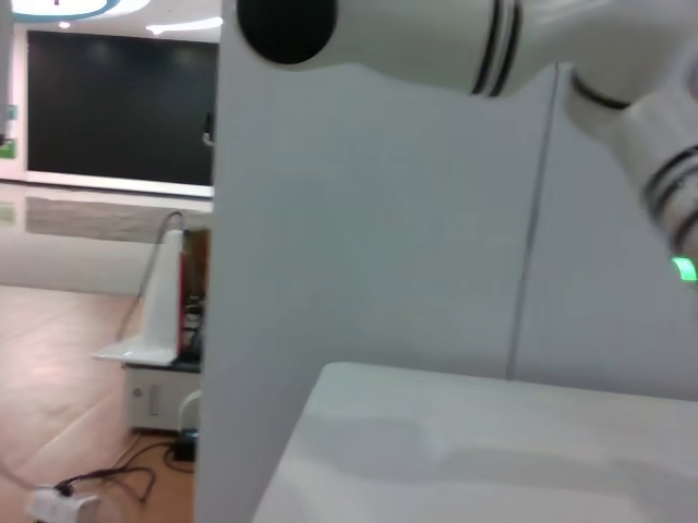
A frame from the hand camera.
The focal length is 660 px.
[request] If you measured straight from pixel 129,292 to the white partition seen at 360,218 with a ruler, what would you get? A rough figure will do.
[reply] 2.99 meters
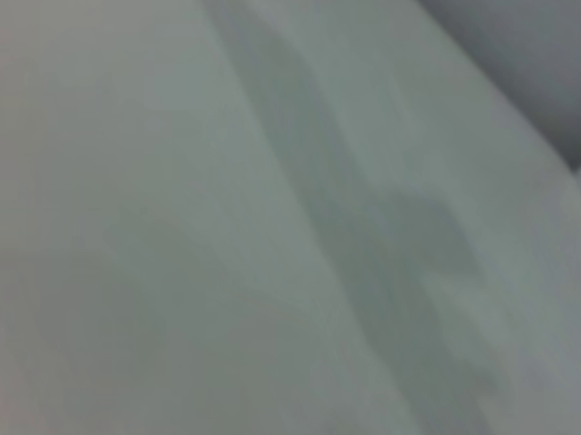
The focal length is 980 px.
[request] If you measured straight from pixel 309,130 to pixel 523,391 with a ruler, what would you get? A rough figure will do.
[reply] 0.14 meters
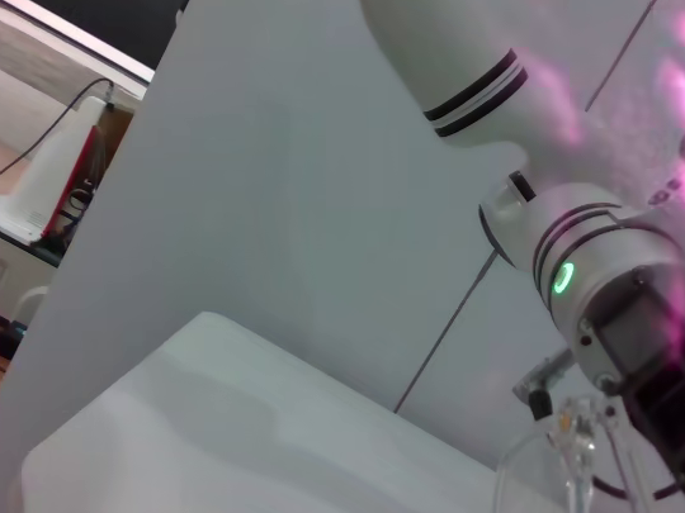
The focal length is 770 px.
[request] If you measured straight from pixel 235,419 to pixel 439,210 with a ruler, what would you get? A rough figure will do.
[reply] 0.30 meters
